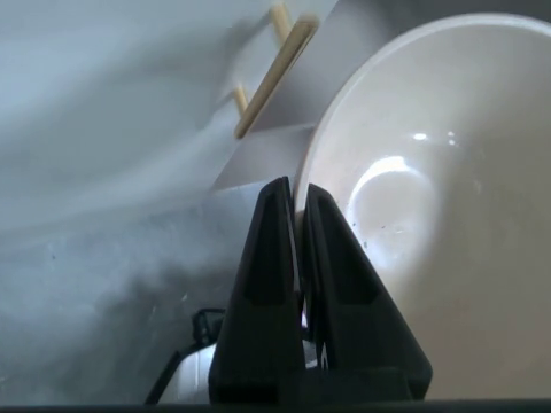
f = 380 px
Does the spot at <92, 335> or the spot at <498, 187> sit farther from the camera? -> The spot at <92, 335>.
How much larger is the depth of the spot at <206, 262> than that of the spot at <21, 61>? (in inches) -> 26.4 inches.
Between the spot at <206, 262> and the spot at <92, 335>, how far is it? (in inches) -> 10.5 inches.
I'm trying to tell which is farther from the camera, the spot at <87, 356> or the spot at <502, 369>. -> The spot at <87, 356>.
